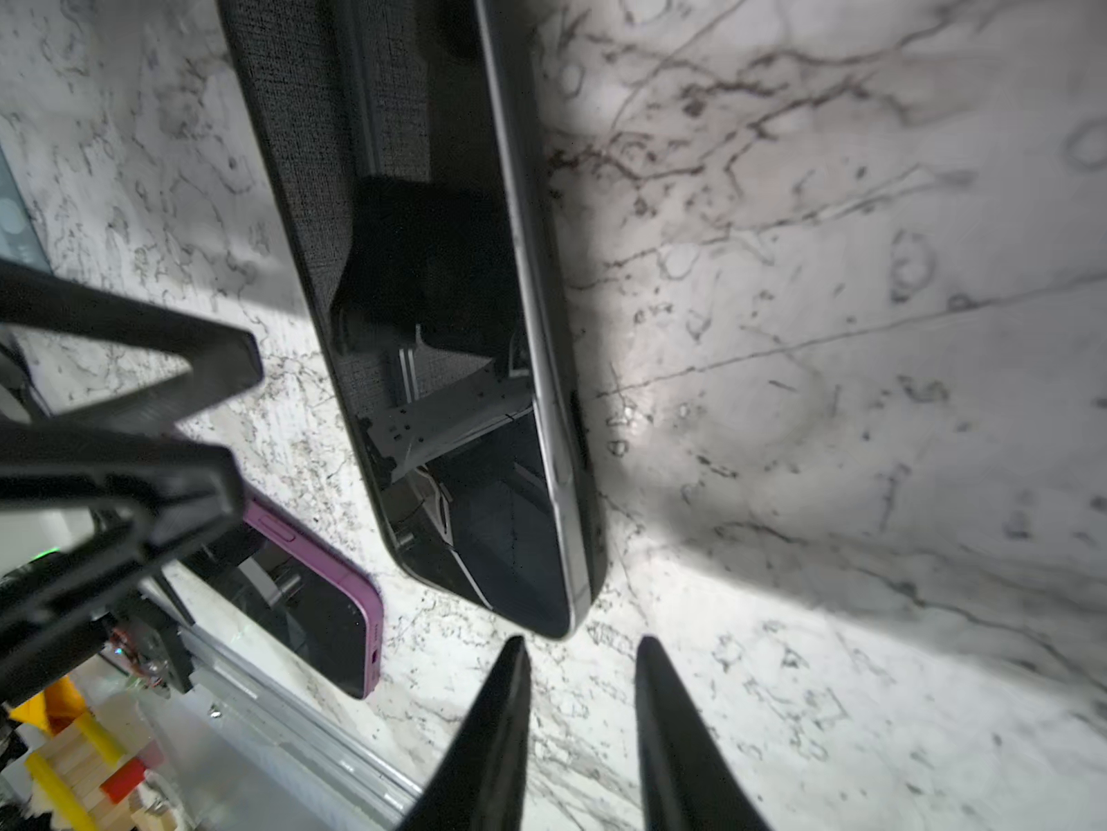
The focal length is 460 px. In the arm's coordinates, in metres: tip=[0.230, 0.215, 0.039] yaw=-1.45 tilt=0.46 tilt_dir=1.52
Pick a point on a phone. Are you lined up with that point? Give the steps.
Phone: at (277, 573)
Spot straight below the gripper: (628, 570)
Offset right in the picture ≈ -0.147 m
Offset up in the picture ≈ -0.051 m
Picture right, in the arm's axes = (cos(yaw), sin(yaw)) = (cos(-1.45), sin(-1.45)) = (0.121, -0.993)
Picture up, in the arm's axes = (-sin(yaw), cos(yaw)) = (0.993, 0.121)
Move = offset right × picture right + offset up × picture up = -0.147 × (0.121, -0.993) + (-0.051) × (0.993, 0.121) = (-0.068, 0.140) m
New position = tip + move = (0.230, 0.215) + (-0.068, 0.140) = (0.162, 0.355) m
Length of the move = √((-0.068)² + 0.140²) = 0.156 m
Lined up (within 0.02 m)? 0.156 ≥ 0.02, so no
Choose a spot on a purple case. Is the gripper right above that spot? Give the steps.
Purple case: at (281, 529)
Spot straight below the gripper: (628, 570)
Offset right in the picture ≈ -0.143 m
Offset up in the picture ≈ -0.032 m (measured in the arm's xy plane; from this camera angle, the point appears above the landing spot)
Picture right, in the arm's axes = (cos(yaw), sin(yaw)) = (cos(-1.45), sin(-1.45)) = (0.121, -0.993)
Picture up, in the arm's axes = (-sin(yaw), cos(yaw)) = (0.993, 0.121)
Move = offset right × picture right + offset up × picture up = -0.143 × (0.121, -0.993) + (-0.032) × (0.993, 0.121) = (-0.049, 0.138) m
New position = tip + move = (0.230, 0.215) + (-0.049, 0.138) = (0.181, 0.353) m
Length of the move = √((-0.049)² + 0.138²) = 0.146 m
Lined up (within 0.02 m)? 0.146 ≥ 0.02, so no
